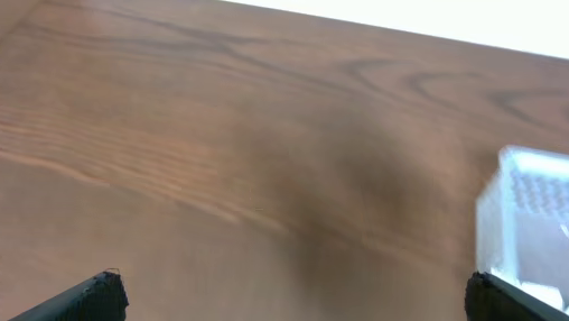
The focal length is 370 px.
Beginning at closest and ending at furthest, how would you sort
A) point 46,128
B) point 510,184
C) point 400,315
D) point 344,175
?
point 510,184 → point 400,315 → point 344,175 → point 46,128

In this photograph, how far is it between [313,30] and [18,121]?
0.42m

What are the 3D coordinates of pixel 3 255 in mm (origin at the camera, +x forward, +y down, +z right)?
(379, 99, -291)

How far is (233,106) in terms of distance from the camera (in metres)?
0.47

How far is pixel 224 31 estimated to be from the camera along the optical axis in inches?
21.60

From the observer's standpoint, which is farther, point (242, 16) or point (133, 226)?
point (242, 16)

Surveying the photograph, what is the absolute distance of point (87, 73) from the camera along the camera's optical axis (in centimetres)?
51.4

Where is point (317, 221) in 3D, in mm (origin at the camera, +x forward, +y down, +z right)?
(386, 65, 35)

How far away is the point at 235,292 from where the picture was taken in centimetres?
35.1

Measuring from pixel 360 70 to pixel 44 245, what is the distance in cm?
43.1

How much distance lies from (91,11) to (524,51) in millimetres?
660

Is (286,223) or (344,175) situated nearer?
(286,223)

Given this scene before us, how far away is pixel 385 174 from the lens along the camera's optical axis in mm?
413

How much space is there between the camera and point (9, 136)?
18.11 inches

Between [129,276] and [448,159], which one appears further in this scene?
[448,159]

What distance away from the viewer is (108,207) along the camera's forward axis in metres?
0.40

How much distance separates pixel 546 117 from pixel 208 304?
1.494 ft

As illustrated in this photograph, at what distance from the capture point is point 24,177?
1.402 feet

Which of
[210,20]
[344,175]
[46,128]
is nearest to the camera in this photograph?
[344,175]

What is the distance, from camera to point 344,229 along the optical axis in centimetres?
38.1

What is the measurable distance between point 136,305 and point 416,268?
0.900 feet

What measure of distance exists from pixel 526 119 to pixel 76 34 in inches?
25.41

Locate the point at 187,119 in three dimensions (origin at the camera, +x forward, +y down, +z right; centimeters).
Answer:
(46.5, -5.2, -12.2)
